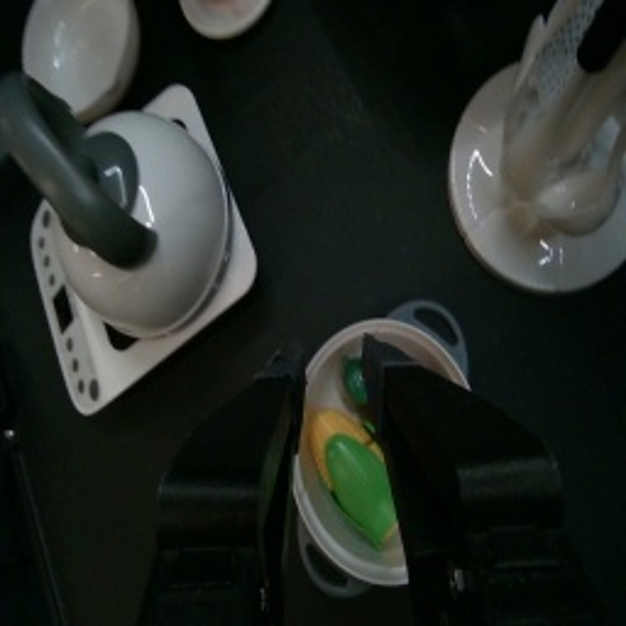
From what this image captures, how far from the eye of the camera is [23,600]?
0.31m

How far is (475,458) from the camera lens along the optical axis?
7.3 centimetres

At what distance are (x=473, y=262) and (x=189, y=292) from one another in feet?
0.68

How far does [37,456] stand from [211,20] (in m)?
0.34

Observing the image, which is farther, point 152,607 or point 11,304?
point 11,304

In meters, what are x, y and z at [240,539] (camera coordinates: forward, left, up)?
(0.070, 0.014, -0.031)

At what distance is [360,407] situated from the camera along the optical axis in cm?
26.9

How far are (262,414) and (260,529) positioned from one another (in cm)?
2.5

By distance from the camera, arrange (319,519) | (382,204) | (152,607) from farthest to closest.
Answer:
(382,204) > (319,519) > (152,607)

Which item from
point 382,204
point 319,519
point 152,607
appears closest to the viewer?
point 152,607

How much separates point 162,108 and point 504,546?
1.104 feet

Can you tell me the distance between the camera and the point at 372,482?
0.24 m

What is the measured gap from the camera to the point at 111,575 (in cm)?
29.9

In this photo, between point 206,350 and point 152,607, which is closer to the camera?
point 152,607

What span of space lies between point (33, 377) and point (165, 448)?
0.471ft

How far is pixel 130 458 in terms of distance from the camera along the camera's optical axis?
31.4 cm

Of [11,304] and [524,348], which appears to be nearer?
[524,348]

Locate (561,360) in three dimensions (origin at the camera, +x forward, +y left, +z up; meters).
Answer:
(0.267, -0.172, -0.026)

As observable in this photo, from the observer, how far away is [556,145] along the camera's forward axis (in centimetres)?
21.5

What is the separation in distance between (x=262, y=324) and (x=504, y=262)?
18.7 cm

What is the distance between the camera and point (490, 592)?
0.06m

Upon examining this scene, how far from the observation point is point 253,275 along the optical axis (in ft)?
0.93

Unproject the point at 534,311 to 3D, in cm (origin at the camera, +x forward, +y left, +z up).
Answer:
(27.6, -15.9, 0.0)
